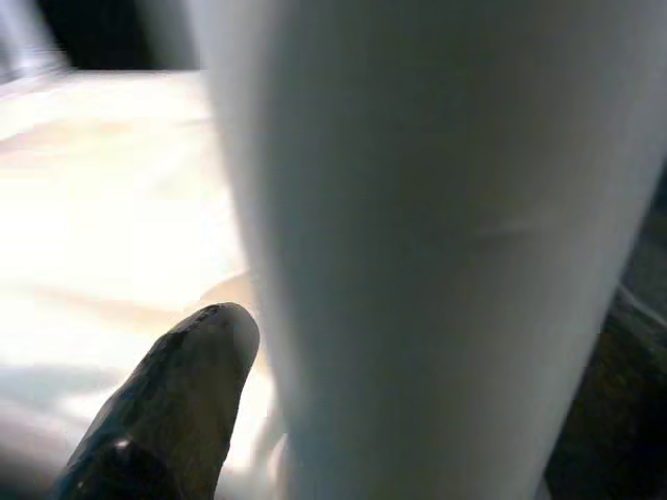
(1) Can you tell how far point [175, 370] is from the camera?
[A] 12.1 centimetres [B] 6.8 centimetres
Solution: [B] 6.8 centimetres
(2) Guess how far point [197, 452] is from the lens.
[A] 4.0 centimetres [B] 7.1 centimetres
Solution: [B] 7.1 centimetres
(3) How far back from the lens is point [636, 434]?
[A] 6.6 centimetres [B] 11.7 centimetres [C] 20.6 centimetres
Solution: [A] 6.6 centimetres
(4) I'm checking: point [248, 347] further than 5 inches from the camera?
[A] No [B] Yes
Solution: [A] No
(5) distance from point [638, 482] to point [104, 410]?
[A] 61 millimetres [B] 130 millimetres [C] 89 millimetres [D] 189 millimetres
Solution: [C] 89 millimetres
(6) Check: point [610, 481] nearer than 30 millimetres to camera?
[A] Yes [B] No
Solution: [B] No
